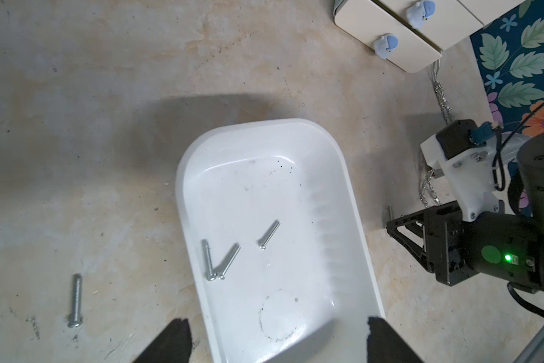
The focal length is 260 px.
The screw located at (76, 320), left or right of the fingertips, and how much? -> left by 16 centimeters
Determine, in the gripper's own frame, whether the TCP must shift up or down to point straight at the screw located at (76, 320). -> down
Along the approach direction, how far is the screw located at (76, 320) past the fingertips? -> 7 centimeters
